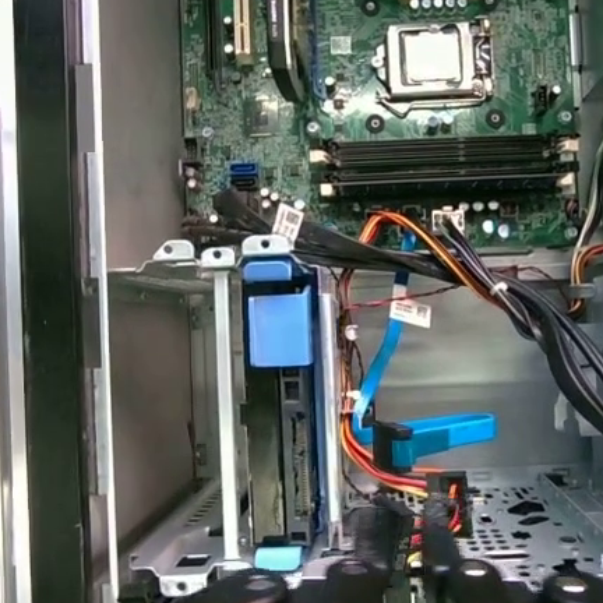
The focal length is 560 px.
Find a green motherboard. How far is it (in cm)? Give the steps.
Pixel: (486, 32)
Endpoints: (183, 111), (574, 111)
Apparent size = 574 - 183 = 391 px
Real size ~ 24.4 cm
Distance from the camera = focal length * real size / apparent size = 560 * 24.4 / 391 = 34.9 cm
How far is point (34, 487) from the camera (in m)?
0.186
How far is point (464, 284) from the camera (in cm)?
29.3
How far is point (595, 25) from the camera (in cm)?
33.0
